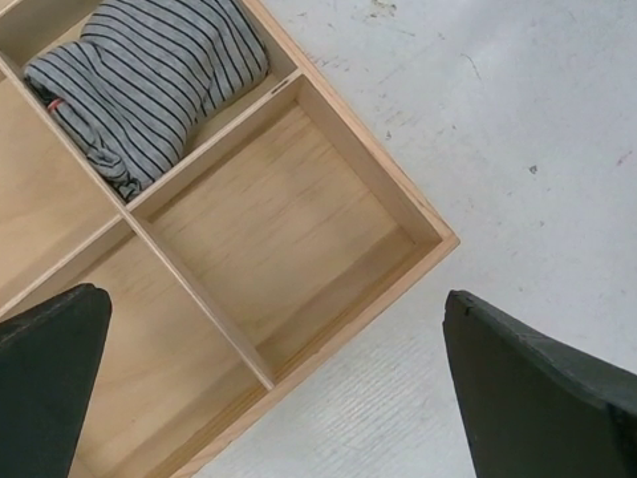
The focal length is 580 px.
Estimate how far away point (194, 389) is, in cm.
30.7
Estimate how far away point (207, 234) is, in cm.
31.3
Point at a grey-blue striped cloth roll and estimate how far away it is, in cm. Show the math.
Pixel: (165, 56)
Edge pixels: (98, 6), (200, 120)
Span in the image = sqrt((200 - 98)^2 + (120 - 6)^2) = 153 px
Physical span ≈ 7.5 cm
Depth = focal length * physical span / span in the image = 580 * 7.5 / 153 = 28.4 cm
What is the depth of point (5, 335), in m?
0.105
